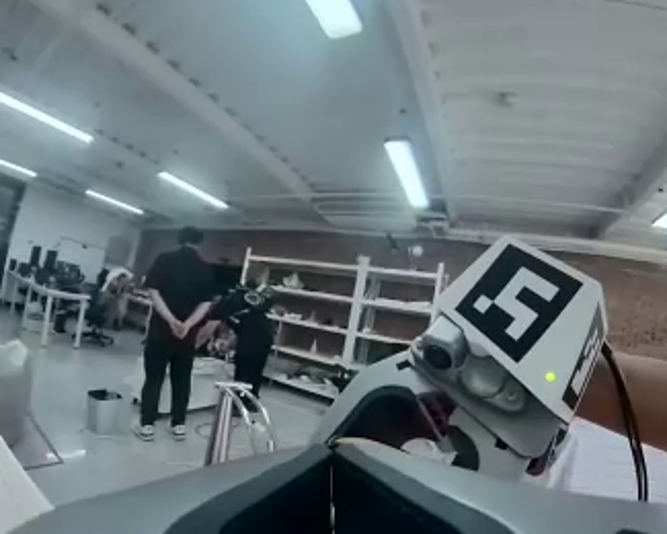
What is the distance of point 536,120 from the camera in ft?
7.03

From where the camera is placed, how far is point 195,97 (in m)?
2.57

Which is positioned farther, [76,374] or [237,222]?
[237,222]

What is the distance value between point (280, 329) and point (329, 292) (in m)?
0.94

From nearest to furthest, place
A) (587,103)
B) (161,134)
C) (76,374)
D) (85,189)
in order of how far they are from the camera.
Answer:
(587,103)
(76,374)
(161,134)
(85,189)

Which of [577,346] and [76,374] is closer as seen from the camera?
[577,346]

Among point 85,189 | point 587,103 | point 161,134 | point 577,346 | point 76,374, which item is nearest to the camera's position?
point 577,346

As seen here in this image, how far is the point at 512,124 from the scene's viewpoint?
2289 millimetres

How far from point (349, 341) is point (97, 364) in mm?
3193

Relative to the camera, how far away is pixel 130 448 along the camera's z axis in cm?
176.9

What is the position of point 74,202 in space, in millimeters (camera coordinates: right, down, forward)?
(-4450, -1188, 4446)

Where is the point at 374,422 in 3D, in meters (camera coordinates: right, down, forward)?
(0.028, 0.107, 0.198)

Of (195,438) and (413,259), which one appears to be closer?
(195,438)

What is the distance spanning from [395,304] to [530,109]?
2731 mm

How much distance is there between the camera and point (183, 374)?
2.19m

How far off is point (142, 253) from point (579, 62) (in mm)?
6176

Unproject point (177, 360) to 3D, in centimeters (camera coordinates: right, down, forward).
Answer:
(-120.2, 70.8, 217.8)

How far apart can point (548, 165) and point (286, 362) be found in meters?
4.19

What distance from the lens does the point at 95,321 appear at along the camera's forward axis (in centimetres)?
429.3

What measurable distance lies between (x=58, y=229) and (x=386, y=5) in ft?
18.66

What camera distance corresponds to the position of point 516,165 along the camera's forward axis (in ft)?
9.24

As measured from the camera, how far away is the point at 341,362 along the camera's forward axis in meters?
3.86

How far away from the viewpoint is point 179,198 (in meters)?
5.00
